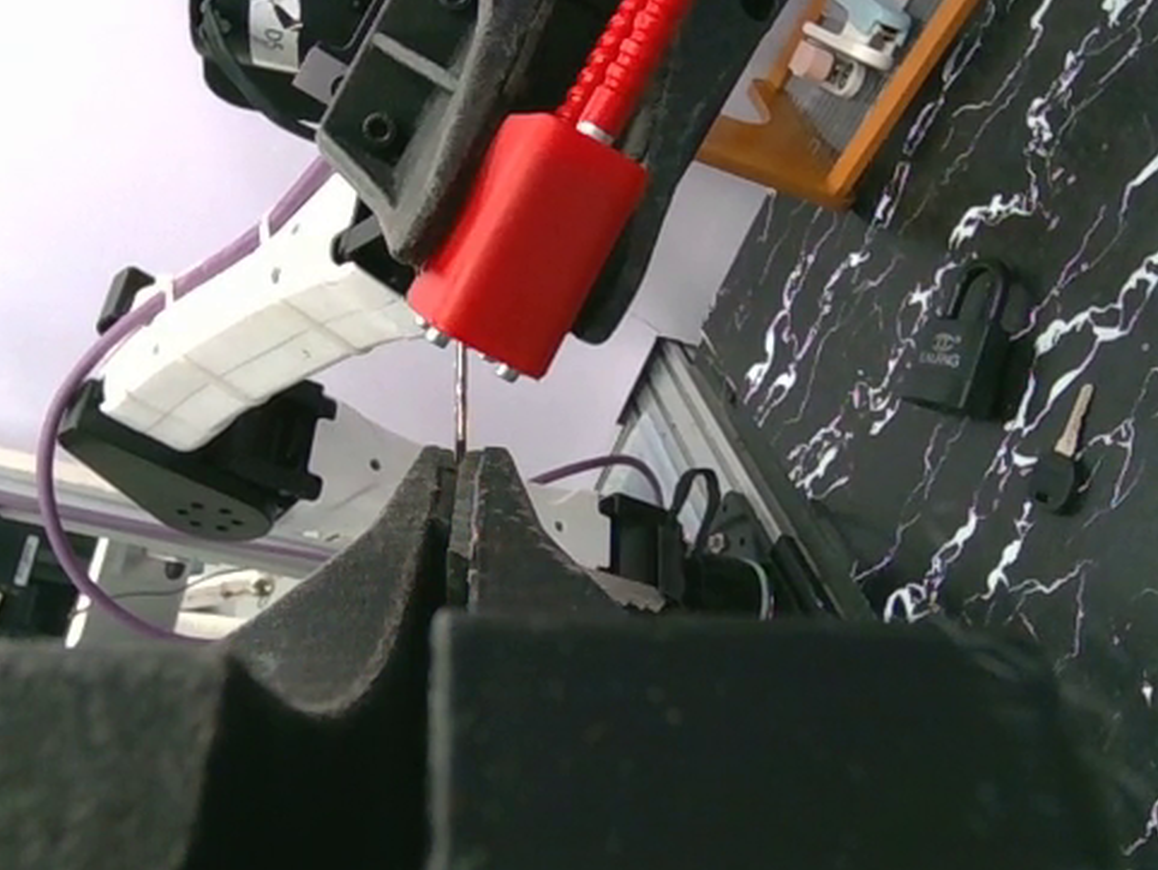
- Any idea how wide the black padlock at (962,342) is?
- My estimate is 0.044 m.
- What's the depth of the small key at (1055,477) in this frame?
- Around 0.493 m.
